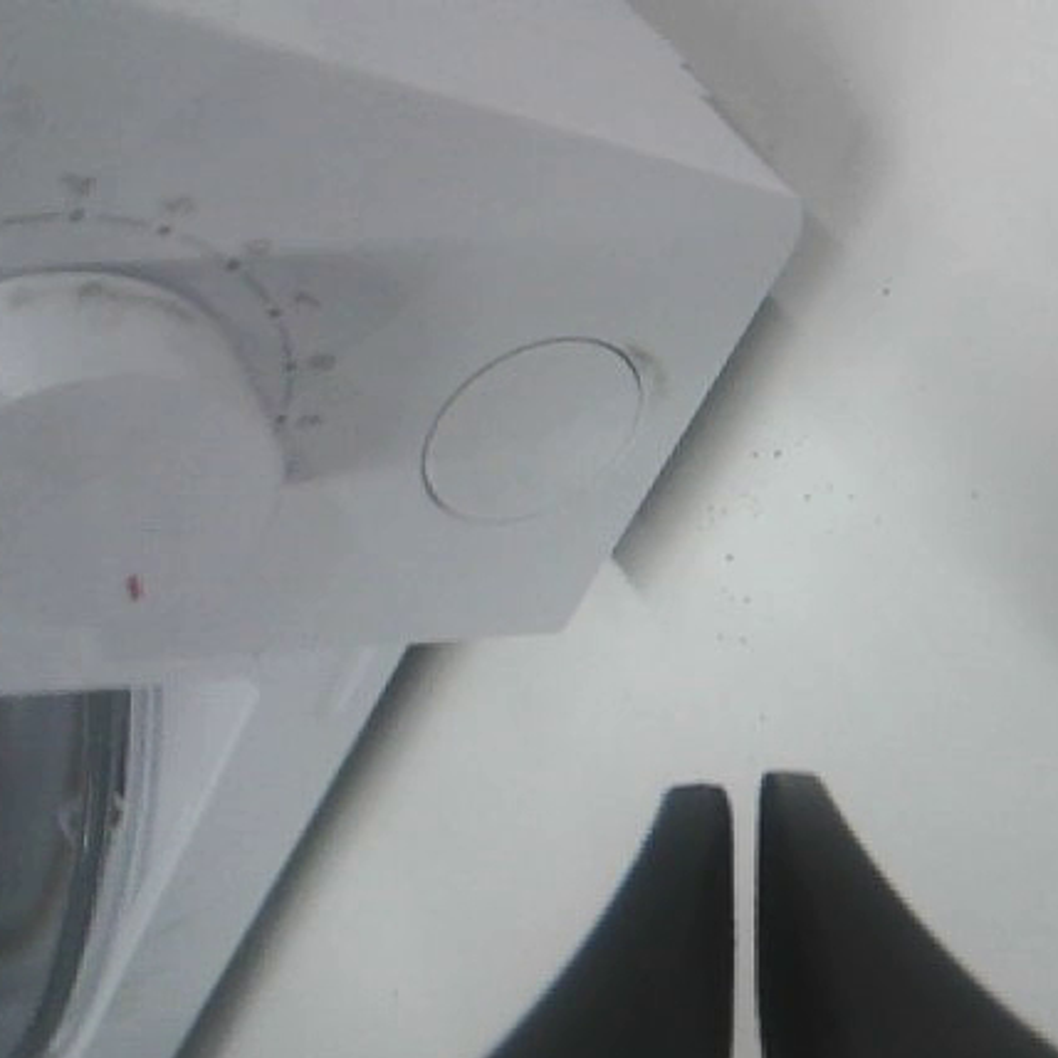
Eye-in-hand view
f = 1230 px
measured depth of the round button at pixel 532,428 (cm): 17.7
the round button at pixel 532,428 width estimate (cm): 3.4
